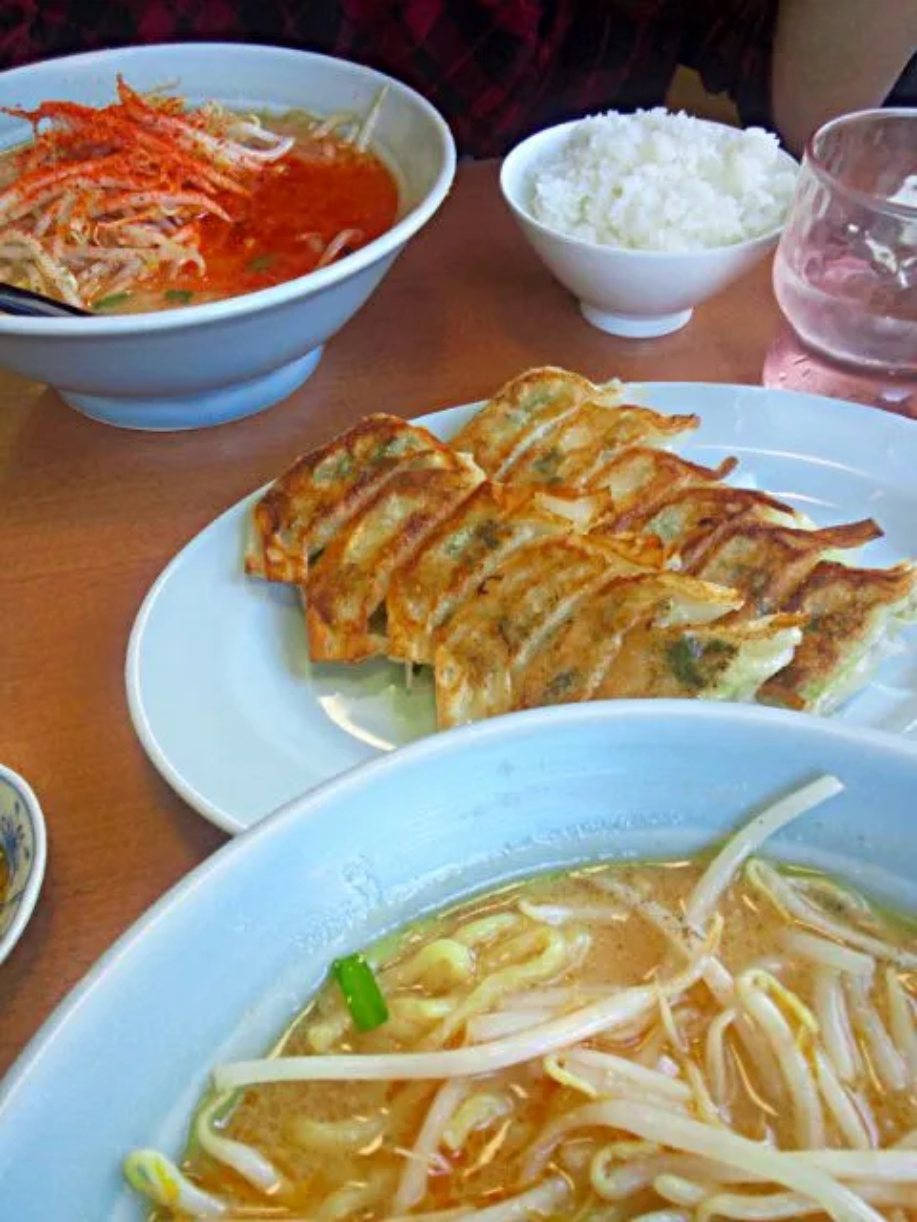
Q1. What is the distance between the camera and the gyoza dumpling @ (608, 629)?
A1. 50.4cm

Q2. checking depth order, the bowl of white rice @ (650, 212) or the surface at (58, 959) nearer the camera?
A2. the surface at (58, 959)

Q3. How far apart are the gyoza dumpling @ (608, 629) and the bowl of white rice @ (650, 212) in real space, point to point?
A3. 21.4cm

